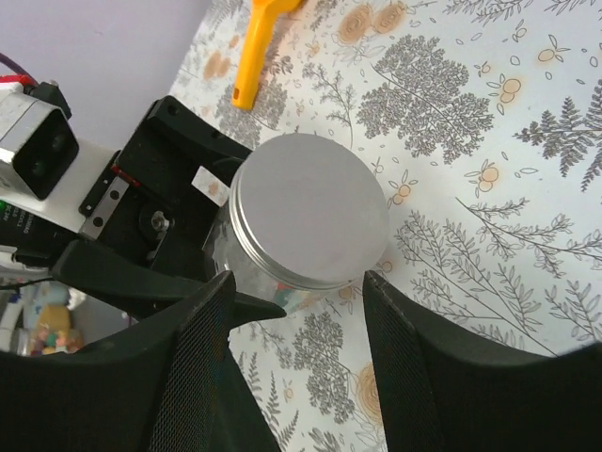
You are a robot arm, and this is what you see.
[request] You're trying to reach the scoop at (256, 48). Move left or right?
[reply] Left.
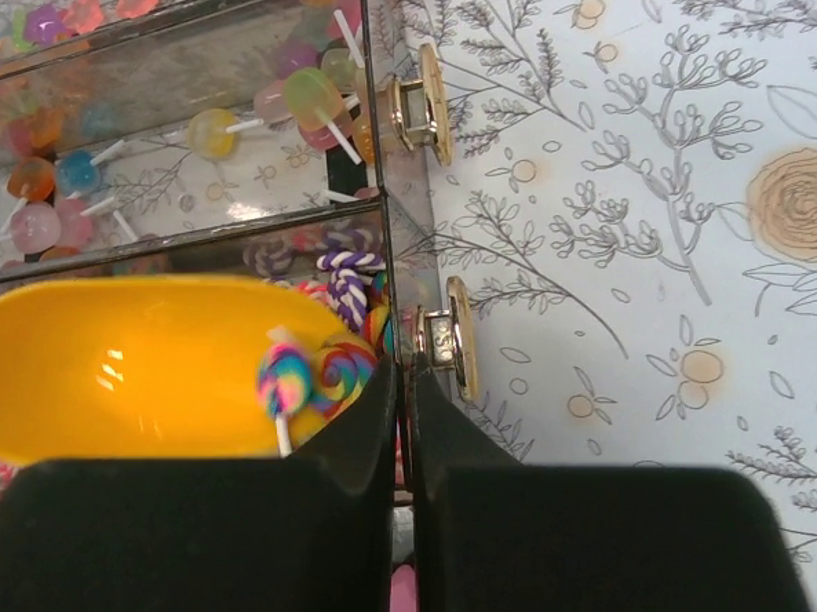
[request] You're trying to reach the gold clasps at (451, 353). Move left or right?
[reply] Right.
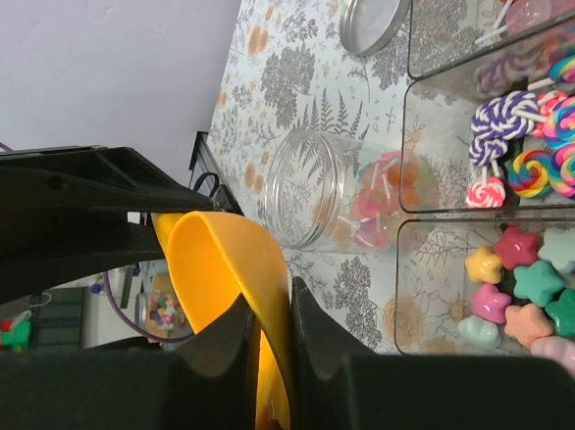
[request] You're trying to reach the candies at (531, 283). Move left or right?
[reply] Right.
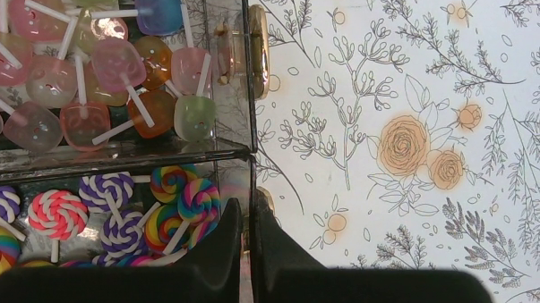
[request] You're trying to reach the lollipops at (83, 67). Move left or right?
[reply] Left.
